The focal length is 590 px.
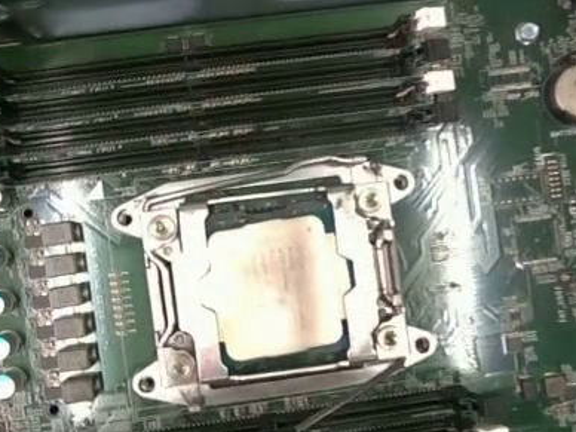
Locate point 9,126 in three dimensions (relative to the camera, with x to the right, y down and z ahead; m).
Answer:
(-0.092, -0.029, 0.190)

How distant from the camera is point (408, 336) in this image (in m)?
0.203

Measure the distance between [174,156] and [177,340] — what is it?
0.203ft

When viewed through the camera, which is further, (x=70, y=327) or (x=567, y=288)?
(x=567, y=288)

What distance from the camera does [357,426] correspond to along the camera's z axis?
198 mm

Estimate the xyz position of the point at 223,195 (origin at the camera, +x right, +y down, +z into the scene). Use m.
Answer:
(-0.022, -0.007, 0.197)

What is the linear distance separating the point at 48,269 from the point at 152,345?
1.67 inches

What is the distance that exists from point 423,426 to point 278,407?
0.165 ft

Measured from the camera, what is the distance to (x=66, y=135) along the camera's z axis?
195 mm

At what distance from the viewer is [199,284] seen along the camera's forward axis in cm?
19.2

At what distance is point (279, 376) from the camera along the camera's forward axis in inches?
7.62

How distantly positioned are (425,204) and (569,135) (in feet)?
0.190

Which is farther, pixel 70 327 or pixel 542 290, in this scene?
pixel 542 290

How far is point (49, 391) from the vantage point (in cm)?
19.2

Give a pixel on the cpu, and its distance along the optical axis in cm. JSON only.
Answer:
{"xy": [278, 293], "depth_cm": 19.2}

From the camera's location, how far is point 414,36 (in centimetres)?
19.6

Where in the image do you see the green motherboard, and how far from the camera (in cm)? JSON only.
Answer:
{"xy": [532, 239], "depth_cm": 21.0}

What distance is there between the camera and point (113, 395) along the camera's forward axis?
0.194m
